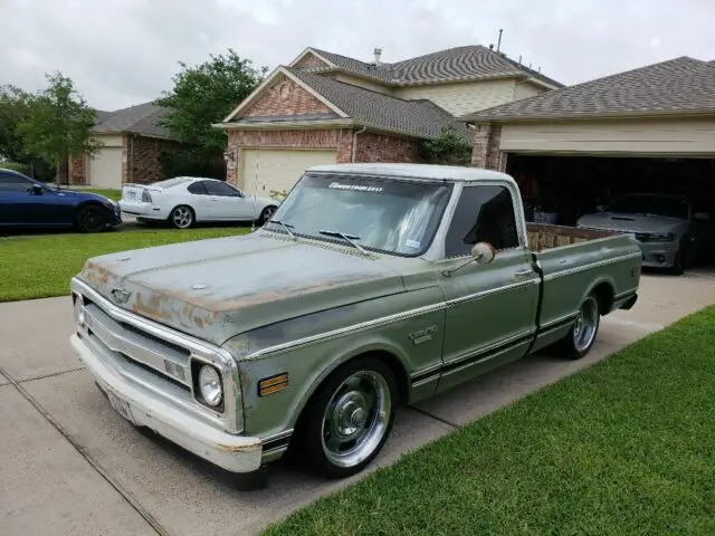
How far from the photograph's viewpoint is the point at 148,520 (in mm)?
2783

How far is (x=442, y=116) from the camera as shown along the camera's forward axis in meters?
23.7

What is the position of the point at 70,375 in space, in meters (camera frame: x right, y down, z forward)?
(-2.30, 0.86, 4.50)

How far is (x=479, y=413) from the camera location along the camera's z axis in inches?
168

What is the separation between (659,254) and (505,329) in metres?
8.58

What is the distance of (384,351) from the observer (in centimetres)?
324

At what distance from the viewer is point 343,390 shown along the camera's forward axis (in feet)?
10.4

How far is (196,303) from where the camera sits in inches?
109

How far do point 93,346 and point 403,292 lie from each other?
2.01 meters

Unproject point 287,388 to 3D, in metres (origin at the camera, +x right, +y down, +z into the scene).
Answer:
(-0.34, 0.58, 2.72)

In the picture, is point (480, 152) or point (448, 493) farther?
point (480, 152)

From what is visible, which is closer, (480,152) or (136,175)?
(480,152)

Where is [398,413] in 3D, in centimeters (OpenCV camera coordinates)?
(30, 108, 418)

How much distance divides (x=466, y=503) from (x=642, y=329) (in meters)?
4.98

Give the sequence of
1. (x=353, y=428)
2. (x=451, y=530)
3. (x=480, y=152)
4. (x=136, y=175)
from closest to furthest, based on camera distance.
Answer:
(x=451, y=530), (x=353, y=428), (x=480, y=152), (x=136, y=175)

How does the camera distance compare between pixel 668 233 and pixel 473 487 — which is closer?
pixel 473 487

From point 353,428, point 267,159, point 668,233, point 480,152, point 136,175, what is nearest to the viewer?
point 353,428

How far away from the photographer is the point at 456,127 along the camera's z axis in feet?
72.6

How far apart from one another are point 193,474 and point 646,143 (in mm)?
11689

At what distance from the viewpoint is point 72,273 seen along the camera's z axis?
805 centimetres

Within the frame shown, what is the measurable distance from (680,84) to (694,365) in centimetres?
1002

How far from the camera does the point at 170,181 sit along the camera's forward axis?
48.5ft

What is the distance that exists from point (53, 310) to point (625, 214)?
36.3 feet
